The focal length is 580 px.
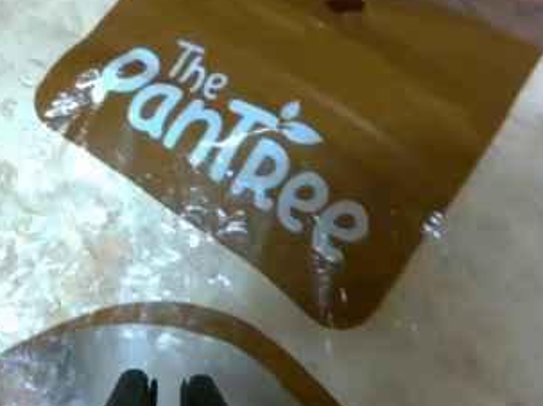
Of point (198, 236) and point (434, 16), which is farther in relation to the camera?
point (434, 16)

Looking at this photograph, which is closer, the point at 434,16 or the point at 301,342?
the point at 301,342

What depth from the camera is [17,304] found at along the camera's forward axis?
0.093 metres

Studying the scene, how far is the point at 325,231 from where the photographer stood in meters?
0.090

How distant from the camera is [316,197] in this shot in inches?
3.57

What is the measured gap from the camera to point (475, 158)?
96 millimetres

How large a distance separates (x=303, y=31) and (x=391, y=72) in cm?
1.7

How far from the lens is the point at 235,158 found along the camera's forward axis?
92 millimetres

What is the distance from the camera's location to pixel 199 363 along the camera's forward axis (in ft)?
0.294

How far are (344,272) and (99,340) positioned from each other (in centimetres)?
4.0

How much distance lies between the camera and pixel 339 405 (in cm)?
9.1

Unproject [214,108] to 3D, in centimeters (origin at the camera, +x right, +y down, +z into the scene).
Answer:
(-1.0, -1.6, 9.6)

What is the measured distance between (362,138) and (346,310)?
27 mm

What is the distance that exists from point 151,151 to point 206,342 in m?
0.032

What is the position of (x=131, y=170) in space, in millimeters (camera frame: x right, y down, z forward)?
(-23, -5, 94)

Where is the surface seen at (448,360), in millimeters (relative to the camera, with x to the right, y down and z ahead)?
(26, 24, 92)

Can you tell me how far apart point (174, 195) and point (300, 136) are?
22 millimetres

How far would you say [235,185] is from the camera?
0.091 metres

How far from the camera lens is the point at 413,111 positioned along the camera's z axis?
0.097m

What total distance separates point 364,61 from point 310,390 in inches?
2.15
